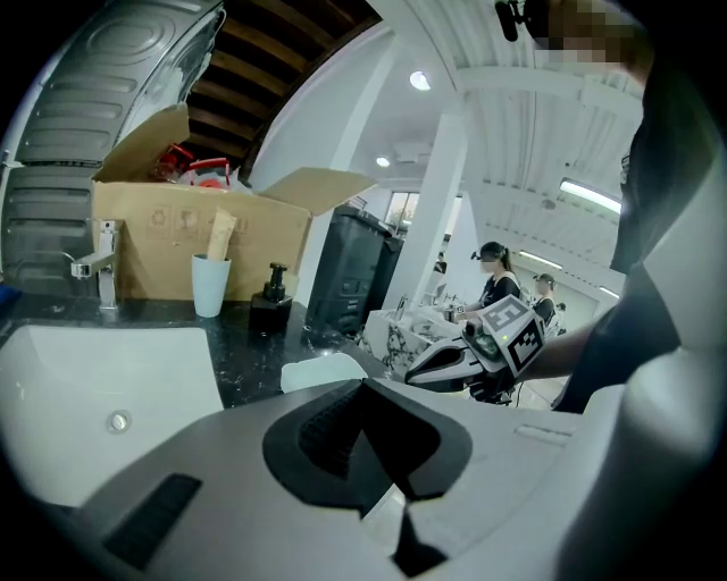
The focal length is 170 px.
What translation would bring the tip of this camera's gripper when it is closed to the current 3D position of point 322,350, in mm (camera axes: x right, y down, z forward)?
(-89, 62, 223)

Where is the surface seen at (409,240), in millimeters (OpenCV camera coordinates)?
(372, -420, 1290)

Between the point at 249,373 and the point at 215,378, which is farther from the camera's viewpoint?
the point at 249,373

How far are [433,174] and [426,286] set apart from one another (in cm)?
92.5

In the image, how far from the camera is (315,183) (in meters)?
0.579

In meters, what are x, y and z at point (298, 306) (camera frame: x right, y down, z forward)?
(-0.195, 0.042, 0.504)

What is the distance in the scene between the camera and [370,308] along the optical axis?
1.485 metres

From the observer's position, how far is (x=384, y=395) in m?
0.082

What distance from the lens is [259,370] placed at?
0.730 ft

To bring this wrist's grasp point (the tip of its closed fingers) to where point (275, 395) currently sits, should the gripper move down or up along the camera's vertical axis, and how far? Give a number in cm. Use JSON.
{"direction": "down", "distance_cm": 8.1}

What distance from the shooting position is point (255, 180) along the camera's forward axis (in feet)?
4.461

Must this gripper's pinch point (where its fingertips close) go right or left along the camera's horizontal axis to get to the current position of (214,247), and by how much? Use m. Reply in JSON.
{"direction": "left", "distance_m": 0.284}

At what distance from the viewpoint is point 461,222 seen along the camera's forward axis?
4.111m

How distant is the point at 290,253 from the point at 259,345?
0.852ft

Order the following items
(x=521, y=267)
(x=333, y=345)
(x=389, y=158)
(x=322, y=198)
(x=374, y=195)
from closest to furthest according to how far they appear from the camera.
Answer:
(x=333, y=345)
(x=322, y=198)
(x=521, y=267)
(x=389, y=158)
(x=374, y=195)

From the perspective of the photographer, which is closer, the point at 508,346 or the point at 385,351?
the point at 508,346

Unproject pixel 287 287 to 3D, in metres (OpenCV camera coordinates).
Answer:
(-0.188, -0.014, 0.415)

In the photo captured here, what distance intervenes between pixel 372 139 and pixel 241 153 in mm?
3706

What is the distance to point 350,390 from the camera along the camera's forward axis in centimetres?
9.1

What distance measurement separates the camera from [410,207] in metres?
4.818

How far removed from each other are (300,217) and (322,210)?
0.069 m

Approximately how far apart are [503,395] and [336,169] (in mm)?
916

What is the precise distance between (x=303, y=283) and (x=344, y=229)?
16.62 inches

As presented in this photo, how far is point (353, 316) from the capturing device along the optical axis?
50.18 inches

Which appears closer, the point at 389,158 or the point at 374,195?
the point at 389,158

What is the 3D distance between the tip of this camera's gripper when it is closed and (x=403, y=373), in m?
0.747

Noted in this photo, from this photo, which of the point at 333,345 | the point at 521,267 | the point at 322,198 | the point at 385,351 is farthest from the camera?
the point at 521,267
